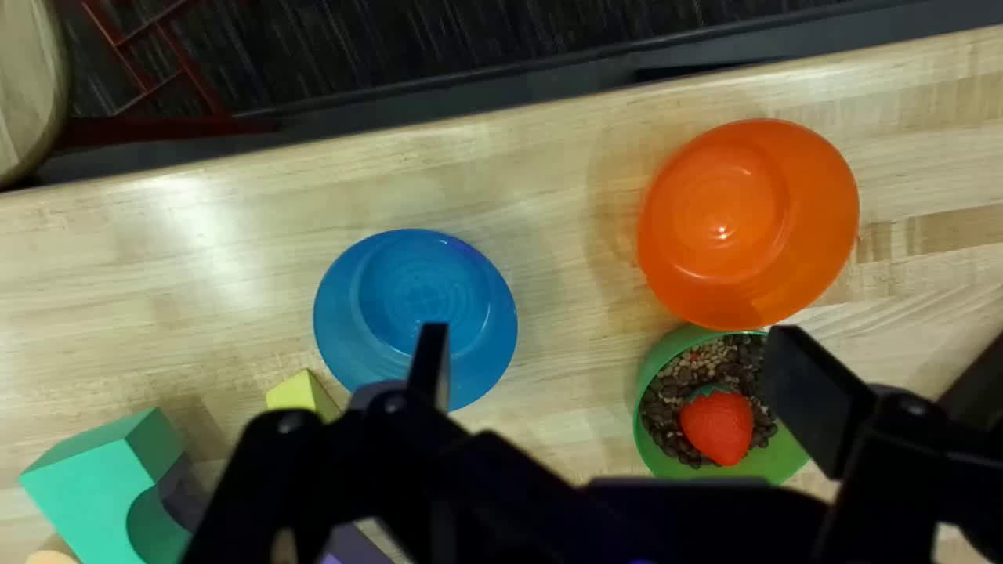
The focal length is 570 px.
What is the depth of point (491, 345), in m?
0.370
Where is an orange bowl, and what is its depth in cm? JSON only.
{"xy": [744, 228], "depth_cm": 36.1}
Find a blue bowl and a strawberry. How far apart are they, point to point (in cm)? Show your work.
Blue bowl: pixel (410, 293), depth: about 37.4 cm
Strawberry: pixel (718, 429), depth: about 35.3 cm
Gap across the image: about 20.9 cm
Depth gap = 37.4 - 35.3 = 2.1 cm
Straight-line distance = sqrt(gap across the image^2 + depth gap^2) = sqrt(20.9^2 + 2.1^2) = 21.0 cm
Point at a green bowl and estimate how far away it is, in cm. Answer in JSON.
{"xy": [661, 455], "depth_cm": 38.4}
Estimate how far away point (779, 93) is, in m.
0.334
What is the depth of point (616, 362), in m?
0.394
